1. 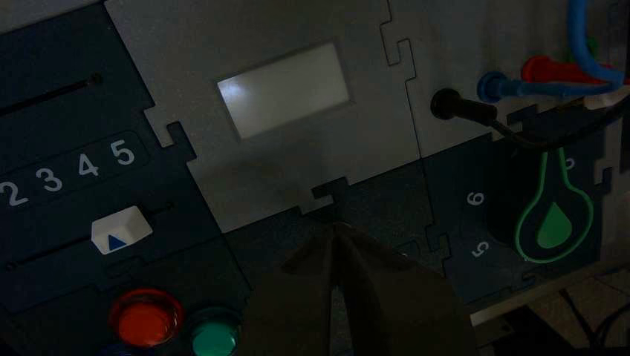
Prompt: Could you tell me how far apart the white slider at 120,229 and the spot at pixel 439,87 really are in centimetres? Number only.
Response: 14.0

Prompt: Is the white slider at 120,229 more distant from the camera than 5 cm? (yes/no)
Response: yes

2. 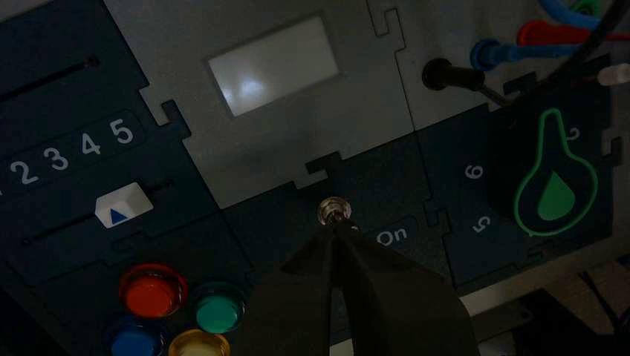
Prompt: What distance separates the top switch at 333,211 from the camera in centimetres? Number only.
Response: 14.8

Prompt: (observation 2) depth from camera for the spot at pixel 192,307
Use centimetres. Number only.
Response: 16.1

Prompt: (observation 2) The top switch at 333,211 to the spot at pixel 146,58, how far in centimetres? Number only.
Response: 9.8

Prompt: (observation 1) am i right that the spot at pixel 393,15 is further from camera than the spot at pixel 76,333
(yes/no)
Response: no

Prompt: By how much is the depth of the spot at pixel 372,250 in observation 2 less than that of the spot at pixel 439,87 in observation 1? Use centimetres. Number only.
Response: 3.1

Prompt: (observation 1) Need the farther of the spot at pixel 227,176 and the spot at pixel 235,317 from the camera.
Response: spot at pixel 235,317

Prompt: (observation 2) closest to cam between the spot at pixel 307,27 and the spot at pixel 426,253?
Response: spot at pixel 307,27

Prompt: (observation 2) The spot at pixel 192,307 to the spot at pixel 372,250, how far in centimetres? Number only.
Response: 10.6

